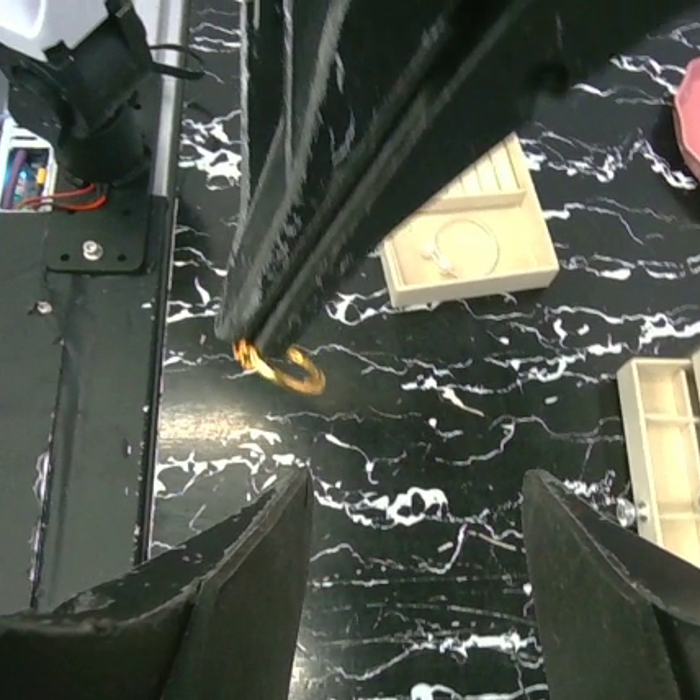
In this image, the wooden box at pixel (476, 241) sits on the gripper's right.
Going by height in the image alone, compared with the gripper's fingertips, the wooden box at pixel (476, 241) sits higher.
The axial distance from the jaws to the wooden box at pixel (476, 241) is 14in.
